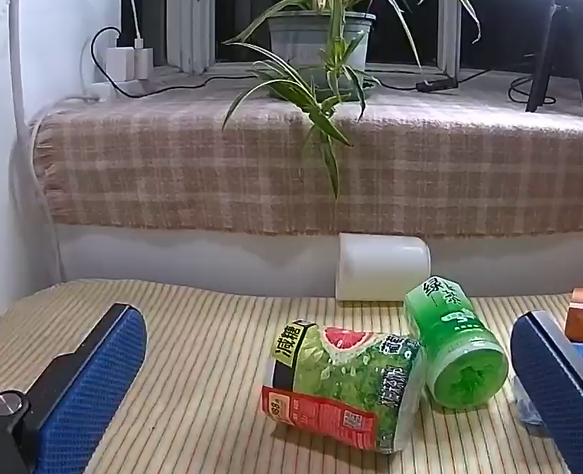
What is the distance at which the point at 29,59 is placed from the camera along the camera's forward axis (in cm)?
45.2

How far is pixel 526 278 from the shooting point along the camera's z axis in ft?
1.587

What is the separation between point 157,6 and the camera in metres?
0.980

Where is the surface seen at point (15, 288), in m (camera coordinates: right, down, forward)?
(-0.338, 0.071, 0.471)

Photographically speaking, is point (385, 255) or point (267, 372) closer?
point (267, 372)

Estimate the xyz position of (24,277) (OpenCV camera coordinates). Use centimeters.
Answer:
(-33.7, 5.9, 49.2)

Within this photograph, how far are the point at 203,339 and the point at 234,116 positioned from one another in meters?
0.227

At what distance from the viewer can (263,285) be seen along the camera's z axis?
51.4 cm

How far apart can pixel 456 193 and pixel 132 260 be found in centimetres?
38.3

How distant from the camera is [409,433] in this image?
28.7 centimetres

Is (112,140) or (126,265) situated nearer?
(112,140)

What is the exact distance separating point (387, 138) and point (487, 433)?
0.293 meters

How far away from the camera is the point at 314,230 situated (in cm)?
48.3

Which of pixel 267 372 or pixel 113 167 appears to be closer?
pixel 267 372

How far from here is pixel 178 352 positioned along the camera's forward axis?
39.2cm

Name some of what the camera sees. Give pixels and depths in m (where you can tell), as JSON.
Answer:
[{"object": "green tea cup", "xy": [457, 344], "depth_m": 0.304}, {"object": "watermelon-print cup", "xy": [345, 387], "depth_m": 0.260}, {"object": "potted plant", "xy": [320, 32]}, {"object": "tripod", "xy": [560, 17], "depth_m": 0.447}, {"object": "checked cloth", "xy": [374, 170], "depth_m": 0.450}]

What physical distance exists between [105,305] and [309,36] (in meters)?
0.392

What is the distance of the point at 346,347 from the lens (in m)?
0.278
